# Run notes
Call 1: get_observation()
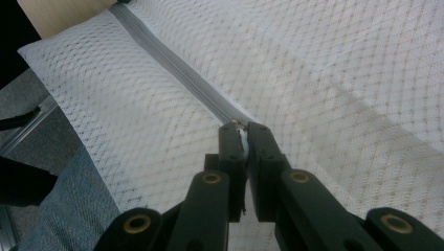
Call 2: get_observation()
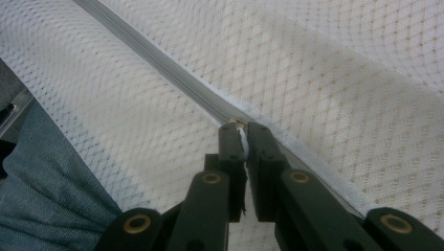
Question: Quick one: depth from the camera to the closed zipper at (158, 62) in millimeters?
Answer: 178mm.

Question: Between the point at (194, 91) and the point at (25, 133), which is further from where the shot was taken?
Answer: The point at (25, 133).

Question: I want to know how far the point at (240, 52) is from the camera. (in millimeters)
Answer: 161mm.

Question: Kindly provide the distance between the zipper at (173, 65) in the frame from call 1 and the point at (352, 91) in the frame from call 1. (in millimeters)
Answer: 129mm.

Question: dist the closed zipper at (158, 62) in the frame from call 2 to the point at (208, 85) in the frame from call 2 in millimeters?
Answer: 46mm.

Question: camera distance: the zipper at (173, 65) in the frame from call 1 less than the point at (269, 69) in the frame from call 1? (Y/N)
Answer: N.

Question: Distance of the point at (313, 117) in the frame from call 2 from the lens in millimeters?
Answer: 128mm.

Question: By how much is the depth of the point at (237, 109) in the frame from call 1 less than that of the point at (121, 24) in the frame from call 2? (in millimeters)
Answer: 41mm.

